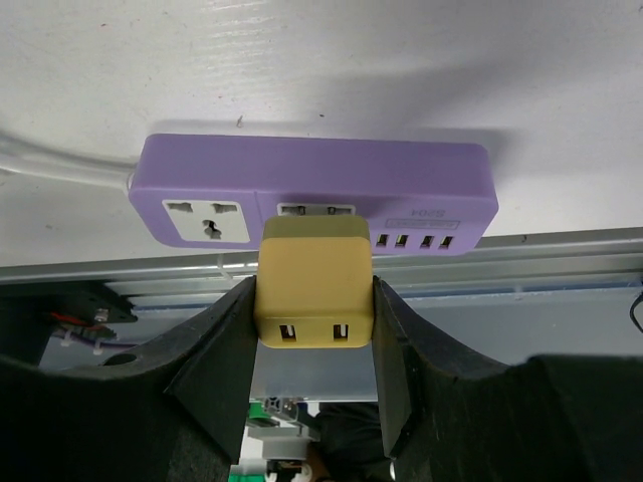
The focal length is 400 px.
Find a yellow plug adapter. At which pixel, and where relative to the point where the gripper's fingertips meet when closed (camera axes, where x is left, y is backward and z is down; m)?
[312,291], offset (0.000, 0.015, -0.001)

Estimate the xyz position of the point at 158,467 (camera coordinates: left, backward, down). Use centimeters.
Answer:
(3.0, -6.8, 4.0)

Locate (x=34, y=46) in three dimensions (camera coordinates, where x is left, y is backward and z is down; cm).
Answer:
(10.5, -13.9, -6.9)

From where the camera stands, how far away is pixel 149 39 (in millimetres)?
136

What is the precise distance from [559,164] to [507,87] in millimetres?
58

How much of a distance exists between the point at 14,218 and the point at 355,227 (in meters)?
0.22

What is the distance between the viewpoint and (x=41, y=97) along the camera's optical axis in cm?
15.8

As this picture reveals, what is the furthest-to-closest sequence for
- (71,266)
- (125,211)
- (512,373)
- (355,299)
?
1. (71,266)
2. (125,211)
3. (355,299)
4. (512,373)

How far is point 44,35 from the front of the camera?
0.446 ft

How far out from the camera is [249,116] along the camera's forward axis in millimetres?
165

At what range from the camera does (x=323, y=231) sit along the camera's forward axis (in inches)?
5.77

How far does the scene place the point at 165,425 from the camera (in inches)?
2.53

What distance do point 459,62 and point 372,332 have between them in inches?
3.99

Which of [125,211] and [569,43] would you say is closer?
[569,43]

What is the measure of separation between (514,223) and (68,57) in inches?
8.97

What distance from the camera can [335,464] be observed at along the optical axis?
1.03 metres

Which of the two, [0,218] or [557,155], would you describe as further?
[0,218]

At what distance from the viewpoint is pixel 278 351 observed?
464 mm
